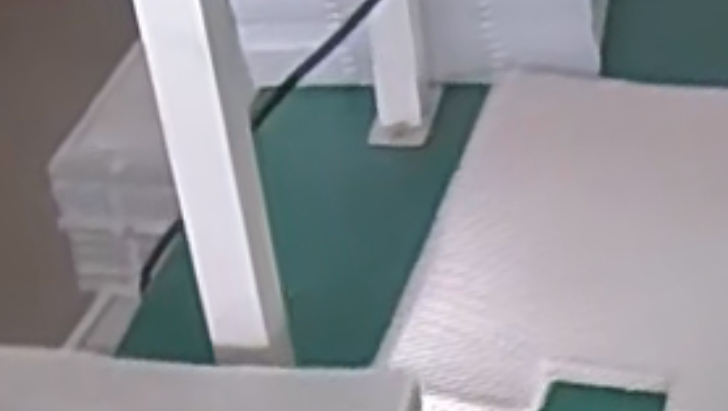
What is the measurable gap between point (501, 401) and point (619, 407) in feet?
0.205

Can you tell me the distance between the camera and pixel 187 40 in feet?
2.177

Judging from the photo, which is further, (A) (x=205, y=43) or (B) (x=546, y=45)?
(B) (x=546, y=45)

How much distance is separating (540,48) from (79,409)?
0.474 m

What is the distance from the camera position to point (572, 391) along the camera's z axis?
817 mm

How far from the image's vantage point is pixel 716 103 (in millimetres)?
1018

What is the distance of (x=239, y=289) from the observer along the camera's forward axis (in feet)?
2.432

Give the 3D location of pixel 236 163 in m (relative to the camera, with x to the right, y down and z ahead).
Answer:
(-0.057, -0.019, 0.704)

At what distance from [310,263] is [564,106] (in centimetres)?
20.7

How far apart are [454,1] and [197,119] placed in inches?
16.32

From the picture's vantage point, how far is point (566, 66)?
3.476ft

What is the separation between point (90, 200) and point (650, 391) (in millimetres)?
880

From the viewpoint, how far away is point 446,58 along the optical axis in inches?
42.63

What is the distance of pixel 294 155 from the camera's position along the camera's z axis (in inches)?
41.75

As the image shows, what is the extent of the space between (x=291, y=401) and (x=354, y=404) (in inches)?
1.13

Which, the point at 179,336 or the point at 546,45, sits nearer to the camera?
the point at 179,336

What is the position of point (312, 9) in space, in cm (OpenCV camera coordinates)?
(-3.5, -13.5, 105.9)

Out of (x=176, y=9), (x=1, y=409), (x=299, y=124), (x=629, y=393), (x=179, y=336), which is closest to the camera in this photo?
(x=176, y=9)

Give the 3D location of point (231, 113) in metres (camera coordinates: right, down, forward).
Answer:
(-0.058, -0.041, 0.687)

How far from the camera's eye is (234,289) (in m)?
0.741

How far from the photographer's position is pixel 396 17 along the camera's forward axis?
3.295 ft

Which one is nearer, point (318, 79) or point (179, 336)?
point (179, 336)

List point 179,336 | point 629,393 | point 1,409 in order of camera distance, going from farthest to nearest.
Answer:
point 179,336, point 629,393, point 1,409
